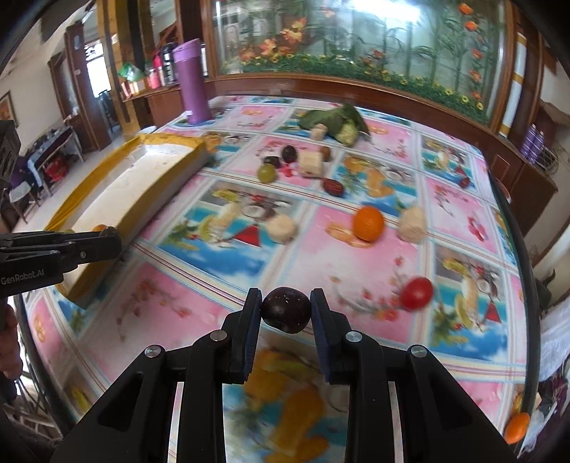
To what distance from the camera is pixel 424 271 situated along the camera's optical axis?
0.616 feet

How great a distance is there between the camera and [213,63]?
1067 mm

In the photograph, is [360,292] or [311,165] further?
[311,165]

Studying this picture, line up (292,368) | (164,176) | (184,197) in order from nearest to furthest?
(292,368), (164,176), (184,197)

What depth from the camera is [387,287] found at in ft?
0.593

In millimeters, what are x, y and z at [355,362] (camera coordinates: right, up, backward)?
(26, -44, -65)

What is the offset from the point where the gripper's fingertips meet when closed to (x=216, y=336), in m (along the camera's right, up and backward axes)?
(-0.027, -0.002, 0.053)

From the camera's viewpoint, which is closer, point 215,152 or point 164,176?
point 164,176

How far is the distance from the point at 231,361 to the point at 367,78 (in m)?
1.301

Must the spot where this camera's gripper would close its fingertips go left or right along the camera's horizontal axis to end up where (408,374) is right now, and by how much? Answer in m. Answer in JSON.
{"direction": "right", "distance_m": 0.043}

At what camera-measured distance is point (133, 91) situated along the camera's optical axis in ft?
4.108

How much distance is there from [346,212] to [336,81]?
1.074 meters

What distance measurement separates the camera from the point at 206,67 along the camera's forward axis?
1128 mm

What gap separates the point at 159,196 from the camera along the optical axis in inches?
9.47

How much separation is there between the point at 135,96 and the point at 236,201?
1946 millimetres

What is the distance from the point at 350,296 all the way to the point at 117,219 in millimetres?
312

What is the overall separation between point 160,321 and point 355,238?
20.5 centimetres

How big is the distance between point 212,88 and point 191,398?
5.375ft

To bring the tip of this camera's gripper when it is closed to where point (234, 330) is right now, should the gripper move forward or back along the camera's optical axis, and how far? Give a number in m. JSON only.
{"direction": "back", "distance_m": 0.045}

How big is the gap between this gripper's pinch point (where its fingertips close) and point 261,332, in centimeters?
5.2

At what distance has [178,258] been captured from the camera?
0.206 m

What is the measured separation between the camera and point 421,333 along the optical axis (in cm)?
14.9

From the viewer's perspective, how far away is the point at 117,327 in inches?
6.02

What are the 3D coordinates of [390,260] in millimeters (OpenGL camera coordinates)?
(106, -23, -198)

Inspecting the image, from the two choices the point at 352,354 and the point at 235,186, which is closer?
the point at 352,354

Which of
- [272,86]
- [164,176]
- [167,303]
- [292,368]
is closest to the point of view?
[292,368]

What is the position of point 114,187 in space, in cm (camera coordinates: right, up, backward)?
(-30.1, 9.1, -29.9)
